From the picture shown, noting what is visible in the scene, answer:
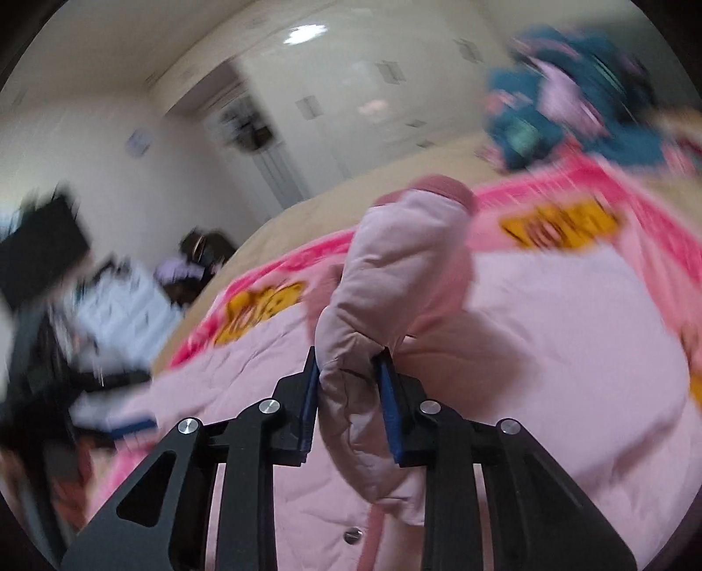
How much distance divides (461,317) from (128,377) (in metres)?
0.29

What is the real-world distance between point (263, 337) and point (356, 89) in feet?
7.84

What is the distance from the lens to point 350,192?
117.5 cm

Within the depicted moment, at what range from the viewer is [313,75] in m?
1.84

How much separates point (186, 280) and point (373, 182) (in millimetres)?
1299

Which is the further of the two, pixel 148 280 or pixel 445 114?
pixel 445 114

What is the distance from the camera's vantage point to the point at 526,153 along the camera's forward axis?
52.0 cm

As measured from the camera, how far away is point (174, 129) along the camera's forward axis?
2145 mm

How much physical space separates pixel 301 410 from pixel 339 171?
8.408ft

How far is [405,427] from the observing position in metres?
0.07

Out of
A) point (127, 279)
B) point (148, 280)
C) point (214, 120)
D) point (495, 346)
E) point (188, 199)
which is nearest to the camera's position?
point (495, 346)

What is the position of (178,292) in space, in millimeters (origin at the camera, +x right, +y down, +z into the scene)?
(-1065, 25, 1444)

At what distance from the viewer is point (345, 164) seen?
2.32m

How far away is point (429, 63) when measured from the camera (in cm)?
168.0

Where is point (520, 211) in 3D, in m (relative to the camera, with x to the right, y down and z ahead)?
(0.305, -0.139, 0.397)

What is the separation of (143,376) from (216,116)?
3565mm

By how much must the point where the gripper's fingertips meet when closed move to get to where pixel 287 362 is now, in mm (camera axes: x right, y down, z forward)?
(-80, 58, 200)

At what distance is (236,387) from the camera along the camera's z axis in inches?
12.69

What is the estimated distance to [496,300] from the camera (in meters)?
0.25

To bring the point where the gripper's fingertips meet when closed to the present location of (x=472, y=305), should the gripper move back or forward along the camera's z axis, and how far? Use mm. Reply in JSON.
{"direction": "forward", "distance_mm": 131}

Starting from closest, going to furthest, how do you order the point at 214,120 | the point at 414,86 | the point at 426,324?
the point at 426,324, the point at 414,86, the point at 214,120

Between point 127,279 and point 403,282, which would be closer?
point 403,282

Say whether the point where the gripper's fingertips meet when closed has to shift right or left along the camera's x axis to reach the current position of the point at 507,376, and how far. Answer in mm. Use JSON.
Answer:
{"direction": "right", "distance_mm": 125}

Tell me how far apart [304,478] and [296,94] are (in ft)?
8.67

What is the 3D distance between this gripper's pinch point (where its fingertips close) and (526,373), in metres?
0.15

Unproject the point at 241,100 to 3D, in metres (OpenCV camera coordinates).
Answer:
(-1.275, -2.221, 2.419)

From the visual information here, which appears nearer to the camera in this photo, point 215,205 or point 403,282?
point 403,282
